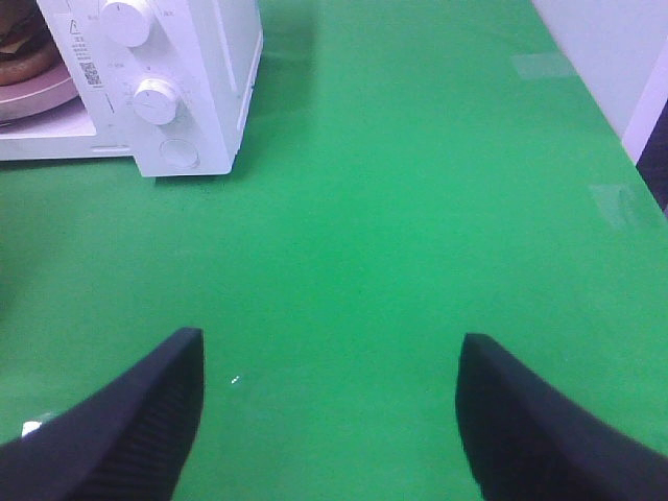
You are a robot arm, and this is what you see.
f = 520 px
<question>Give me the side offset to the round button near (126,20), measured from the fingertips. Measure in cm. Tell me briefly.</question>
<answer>Estimate: 14.8 centimeters left.</answer>
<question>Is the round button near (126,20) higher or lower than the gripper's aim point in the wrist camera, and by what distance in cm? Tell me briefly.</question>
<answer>Jog 7.9 centimeters up.</answer>
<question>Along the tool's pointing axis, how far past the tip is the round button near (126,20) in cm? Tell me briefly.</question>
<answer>About 32.4 centimeters along the axis.</answer>
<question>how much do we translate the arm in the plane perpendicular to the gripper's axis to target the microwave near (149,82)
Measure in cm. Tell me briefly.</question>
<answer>14.8 centimeters left and 3.1 centimeters up, roughly.</answer>
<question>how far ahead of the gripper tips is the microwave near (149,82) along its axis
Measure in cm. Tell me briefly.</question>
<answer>35.9 centimeters or so.</answer>
